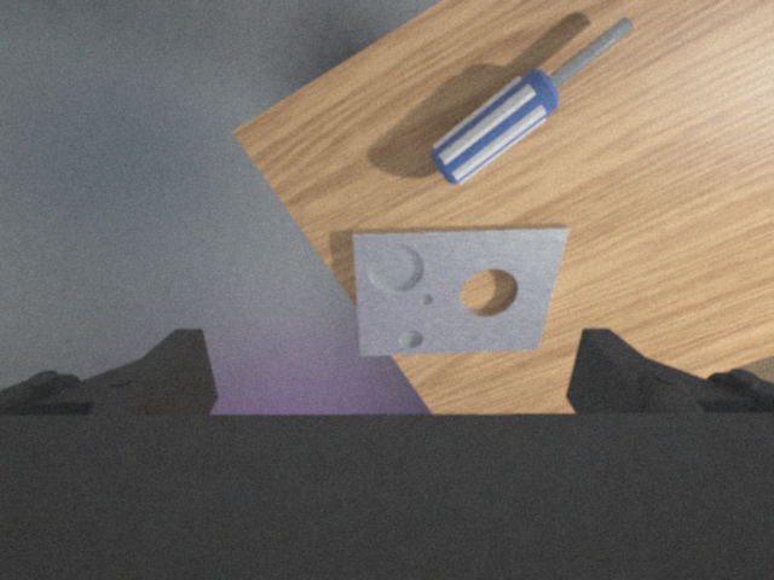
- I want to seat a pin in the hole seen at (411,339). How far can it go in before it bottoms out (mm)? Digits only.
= 6
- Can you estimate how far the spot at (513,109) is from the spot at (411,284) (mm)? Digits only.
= 132
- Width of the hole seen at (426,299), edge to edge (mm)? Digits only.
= 10
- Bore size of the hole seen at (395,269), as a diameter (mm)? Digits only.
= 40
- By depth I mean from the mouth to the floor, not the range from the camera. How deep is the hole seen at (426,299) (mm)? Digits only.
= 3
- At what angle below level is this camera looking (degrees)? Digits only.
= 57
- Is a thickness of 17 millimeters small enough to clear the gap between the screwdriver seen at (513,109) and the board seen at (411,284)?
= yes
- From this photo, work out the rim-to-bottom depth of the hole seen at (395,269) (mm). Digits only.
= 4
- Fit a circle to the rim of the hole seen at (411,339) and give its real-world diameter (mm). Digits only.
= 19
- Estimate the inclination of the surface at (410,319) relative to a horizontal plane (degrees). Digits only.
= 0
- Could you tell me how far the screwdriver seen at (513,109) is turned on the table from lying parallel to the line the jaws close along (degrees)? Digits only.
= 39
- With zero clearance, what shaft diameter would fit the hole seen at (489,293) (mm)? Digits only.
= 43
